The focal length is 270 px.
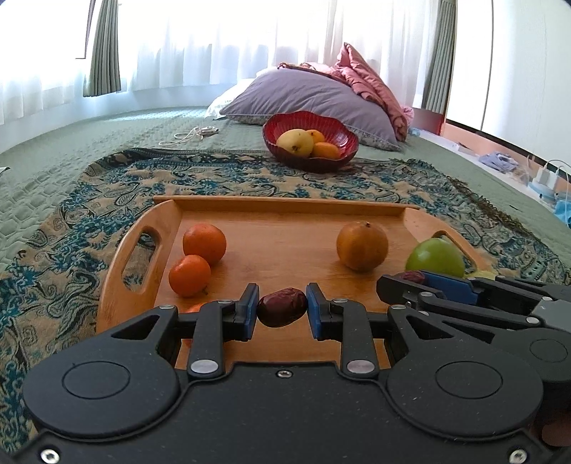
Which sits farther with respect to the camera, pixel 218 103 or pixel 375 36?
pixel 375 36

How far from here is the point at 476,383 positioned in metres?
0.04

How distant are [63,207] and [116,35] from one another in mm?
1475

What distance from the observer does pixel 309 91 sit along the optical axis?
0.91m

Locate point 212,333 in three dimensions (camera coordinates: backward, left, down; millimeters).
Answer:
(-77, 23, 34)

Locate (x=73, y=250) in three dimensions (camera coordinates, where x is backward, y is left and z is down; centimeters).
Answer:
(-23.2, 24.0, 2.9)

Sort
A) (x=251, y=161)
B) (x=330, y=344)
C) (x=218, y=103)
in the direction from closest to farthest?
(x=330, y=344)
(x=251, y=161)
(x=218, y=103)

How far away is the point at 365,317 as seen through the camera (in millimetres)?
88

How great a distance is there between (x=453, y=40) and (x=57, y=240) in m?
2.14

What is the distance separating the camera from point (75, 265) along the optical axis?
207 mm

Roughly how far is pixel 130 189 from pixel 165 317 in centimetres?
37.3

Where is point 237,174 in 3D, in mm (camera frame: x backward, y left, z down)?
(-458, 83, -89)

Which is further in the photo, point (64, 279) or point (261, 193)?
point (261, 193)

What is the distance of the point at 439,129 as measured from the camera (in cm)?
162.1

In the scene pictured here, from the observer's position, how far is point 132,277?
21.6cm

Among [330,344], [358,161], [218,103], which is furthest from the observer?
[218,103]

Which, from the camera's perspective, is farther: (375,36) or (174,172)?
(375,36)

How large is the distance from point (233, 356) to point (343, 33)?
1769mm

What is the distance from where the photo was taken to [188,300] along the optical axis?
20.0 cm

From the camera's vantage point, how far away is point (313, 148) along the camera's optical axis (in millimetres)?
549

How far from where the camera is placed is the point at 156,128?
83.9 cm

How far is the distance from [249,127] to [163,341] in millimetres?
925

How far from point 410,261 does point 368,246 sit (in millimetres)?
42
